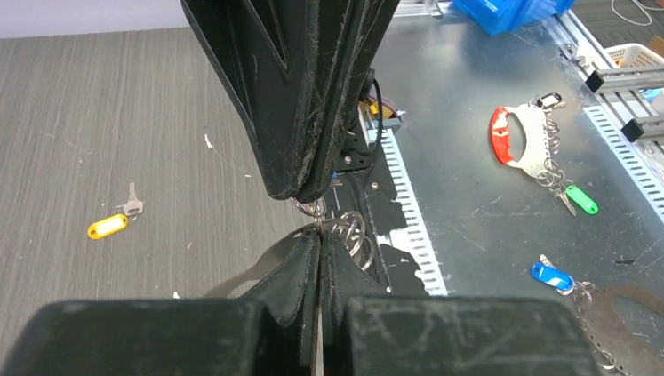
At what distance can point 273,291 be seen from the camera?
0.086m

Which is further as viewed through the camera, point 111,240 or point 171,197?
point 171,197

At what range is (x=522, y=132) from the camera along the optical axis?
1.999 feet

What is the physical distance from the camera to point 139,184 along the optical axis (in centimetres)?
52.3

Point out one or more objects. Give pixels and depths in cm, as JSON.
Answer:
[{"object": "yellow key", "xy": [107, 228], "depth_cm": 48.0}]

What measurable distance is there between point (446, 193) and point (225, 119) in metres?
0.350

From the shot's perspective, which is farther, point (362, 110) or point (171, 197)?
point (362, 110)

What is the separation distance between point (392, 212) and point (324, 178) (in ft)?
1.348

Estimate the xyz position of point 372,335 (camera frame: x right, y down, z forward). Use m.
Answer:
(0.003, 0.013, 0.033)

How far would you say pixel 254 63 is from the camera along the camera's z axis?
0.121 m

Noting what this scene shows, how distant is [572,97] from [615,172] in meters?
0.157

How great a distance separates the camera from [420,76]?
67.2cm

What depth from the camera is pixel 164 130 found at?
0.578m

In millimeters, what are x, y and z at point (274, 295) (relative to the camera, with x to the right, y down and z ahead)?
(-13, 23, 83)

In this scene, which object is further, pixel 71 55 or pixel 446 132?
pixel 71 55

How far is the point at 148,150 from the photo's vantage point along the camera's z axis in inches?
21.86

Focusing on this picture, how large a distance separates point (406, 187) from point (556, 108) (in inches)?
12.45

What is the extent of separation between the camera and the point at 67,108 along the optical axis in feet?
1.934
